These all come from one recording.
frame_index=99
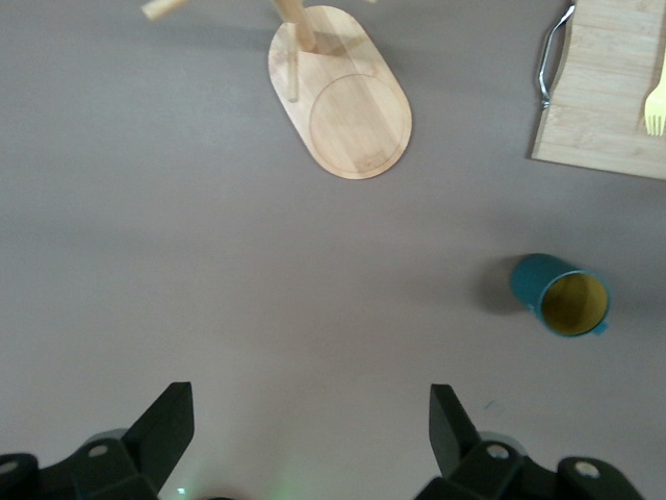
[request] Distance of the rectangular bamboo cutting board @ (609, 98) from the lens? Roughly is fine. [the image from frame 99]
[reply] ~19 in
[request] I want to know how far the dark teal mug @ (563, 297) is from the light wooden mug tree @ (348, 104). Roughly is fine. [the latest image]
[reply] ~15 in
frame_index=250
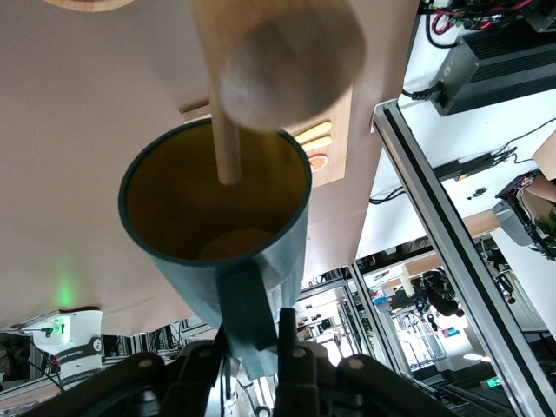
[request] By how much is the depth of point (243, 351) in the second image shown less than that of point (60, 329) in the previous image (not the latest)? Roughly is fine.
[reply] 19 in
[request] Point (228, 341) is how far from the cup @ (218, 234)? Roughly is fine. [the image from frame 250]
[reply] ~4 in
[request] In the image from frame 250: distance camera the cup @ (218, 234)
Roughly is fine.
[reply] ~8 in
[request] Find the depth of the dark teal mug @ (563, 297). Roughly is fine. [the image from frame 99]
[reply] ~21 in
